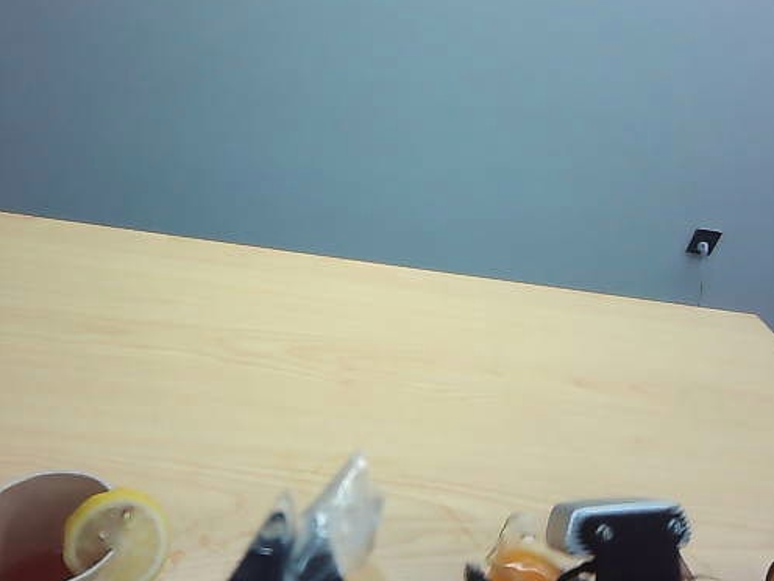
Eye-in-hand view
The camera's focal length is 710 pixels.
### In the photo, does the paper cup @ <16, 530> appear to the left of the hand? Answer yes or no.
yes

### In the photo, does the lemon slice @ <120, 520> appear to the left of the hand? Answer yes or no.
yes

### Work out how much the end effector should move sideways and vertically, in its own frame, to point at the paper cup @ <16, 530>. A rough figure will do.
The alignment correction needed for the paper cup @ <16, 530> in the gripper's frame is 18 centimetres left and 24 centimetres down.

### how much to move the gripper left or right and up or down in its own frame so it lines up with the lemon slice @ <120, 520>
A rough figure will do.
It's 12 centimetres left and 22 centimetres down in the gripper's frame.

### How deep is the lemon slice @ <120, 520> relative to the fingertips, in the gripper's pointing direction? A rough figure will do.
19 centimetres ahead.

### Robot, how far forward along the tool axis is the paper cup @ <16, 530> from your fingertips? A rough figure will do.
About 20 centimetres along the axis.

